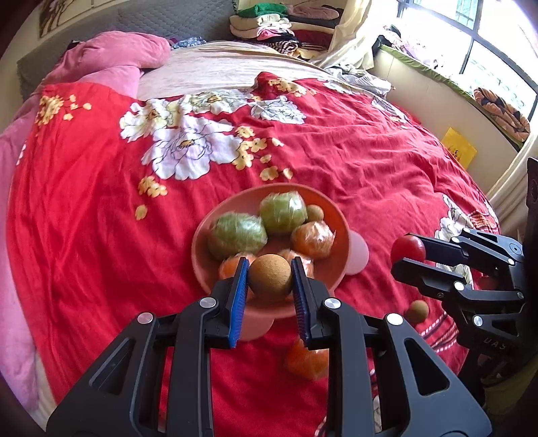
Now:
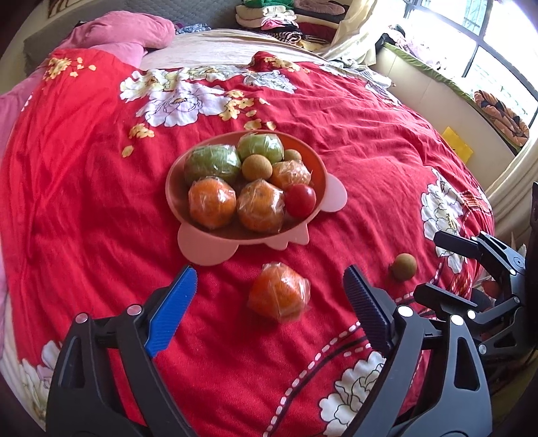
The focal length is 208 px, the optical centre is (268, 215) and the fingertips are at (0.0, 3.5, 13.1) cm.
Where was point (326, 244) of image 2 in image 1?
[350, 304]
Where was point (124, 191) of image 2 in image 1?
[147, 263]
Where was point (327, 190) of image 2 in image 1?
[351, 251]
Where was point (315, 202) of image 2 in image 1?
[340, 266]
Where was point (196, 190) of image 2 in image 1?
[228, 271]
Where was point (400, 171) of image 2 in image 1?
[415, 210]
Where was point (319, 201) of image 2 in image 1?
[344, 264]
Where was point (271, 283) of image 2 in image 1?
[308, 356]
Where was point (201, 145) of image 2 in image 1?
[221, 208]
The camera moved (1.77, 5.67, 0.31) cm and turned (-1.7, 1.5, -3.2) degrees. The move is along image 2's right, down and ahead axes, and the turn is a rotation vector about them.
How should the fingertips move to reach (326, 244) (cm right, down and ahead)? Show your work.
In image 1: (350, 304)
Lens distortion: too large to triangulate
Depth ~ 17.1 cm
Right of the camera ~ 4.9 cm
Down from the camera ~ 2.5 cm
Offset = (right, down, depth) - fingertips = (4.9, 2.5, 17.1) - (0.0, 3.5, 13.1) = (4.9, -1.0, 4.0) cm
Between the fingers? no
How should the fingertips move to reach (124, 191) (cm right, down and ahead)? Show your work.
In image 1: (147, 263)
Lens distortion: too large to triangulate
Depth ~ 16.3 cm
Right of the camera ~ -13.9 cm
Down from the camera ~ -2.3 cm
Offset = (right, down, depth) - fingertips = (-13.9, -2.3, 16.3) - (0.0, 3.5, 13.1) = (-13.9, -5.8, 3.2) cm
Between the fingers? no
